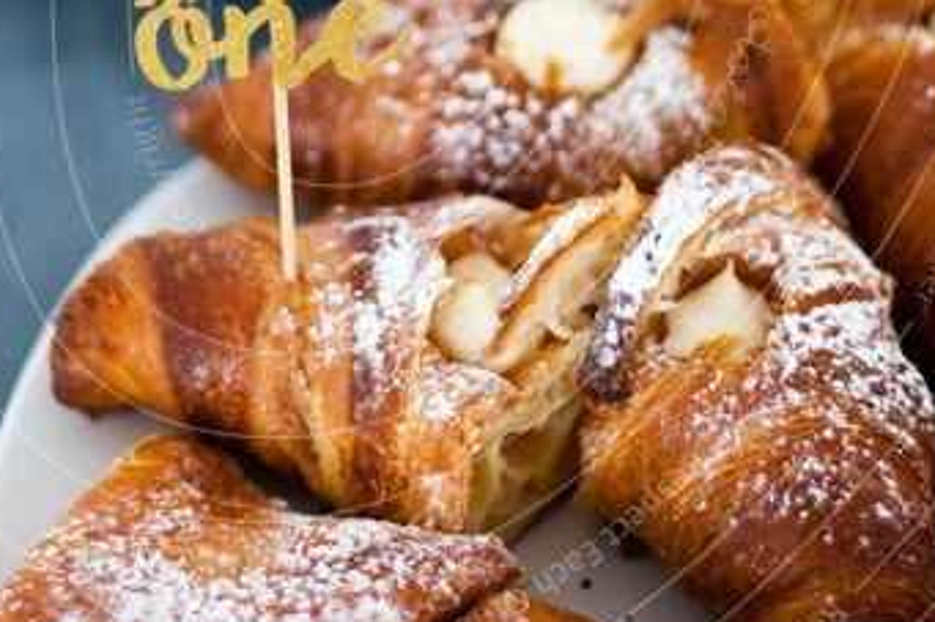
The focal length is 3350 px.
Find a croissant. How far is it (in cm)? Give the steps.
Pixel: (544, 67)
Opposite edges: (187, 143), (780, 12)
Apparent span = sqrt((780 - 187)^2 + (143 - 12)^2) = 607 px
Physical span ≈ 11.6 cm
Depth = focal length * physical span / apparent span = 3350 * 11.6 / 607 = 64.0 cm
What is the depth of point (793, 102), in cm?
63.6
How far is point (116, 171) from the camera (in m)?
0.703
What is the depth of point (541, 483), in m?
0.607
